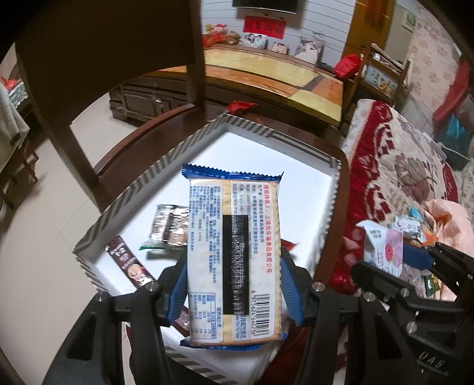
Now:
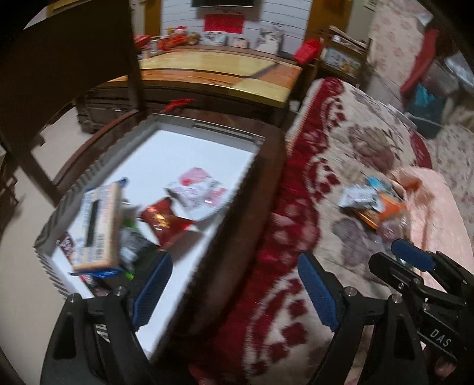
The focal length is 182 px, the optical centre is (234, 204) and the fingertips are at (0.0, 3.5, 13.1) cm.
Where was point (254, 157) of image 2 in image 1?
[336, 182]
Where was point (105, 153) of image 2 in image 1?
[174, 149]
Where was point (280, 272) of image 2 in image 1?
[348, 291]
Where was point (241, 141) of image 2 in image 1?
[318, 161]
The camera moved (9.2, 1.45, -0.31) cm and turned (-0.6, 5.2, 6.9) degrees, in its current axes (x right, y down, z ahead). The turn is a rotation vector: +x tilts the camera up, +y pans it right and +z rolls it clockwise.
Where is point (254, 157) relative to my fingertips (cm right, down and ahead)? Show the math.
Same point in image 1: (336, 182)
Lens distortion: too large to triangulate
Estimated depth ≈ 24.1 cm
Right of the camera ≈ 2.6 cm
Down from the camera ≈ -6.4 cm
Offset = (right, down, depth) − fingertips = (2.6, -6.4, 24.1) − (0.0, 3.5, 13.1) = (2.6, -9.9, 11.0) cm
Between the fingers? no
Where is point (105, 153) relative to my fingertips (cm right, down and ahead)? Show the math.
Same point in image 1: (174, 149)
Lens distortion: too large to triangulate
Estimated depth ≈ 23.0 cm
Right of the camera ≈ -20.6 cm
Down from the camera ≈ -8.1 cm
Offset = (right, down, depth) − fingertips = (-20.6, -8.1, 23.0) − (0.0, 3.5, 13.1) = (-20.6, -11.6, 9.9) cm
Between the fingers? no
